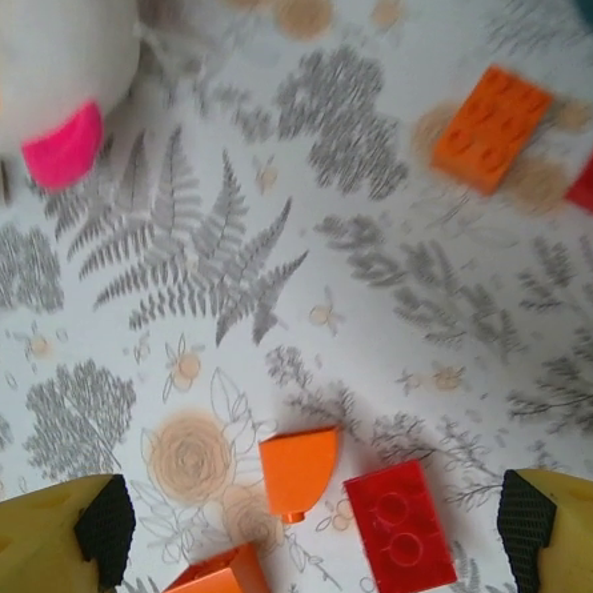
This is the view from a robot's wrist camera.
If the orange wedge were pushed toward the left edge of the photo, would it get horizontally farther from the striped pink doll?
No
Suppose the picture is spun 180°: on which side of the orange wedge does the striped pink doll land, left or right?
Right
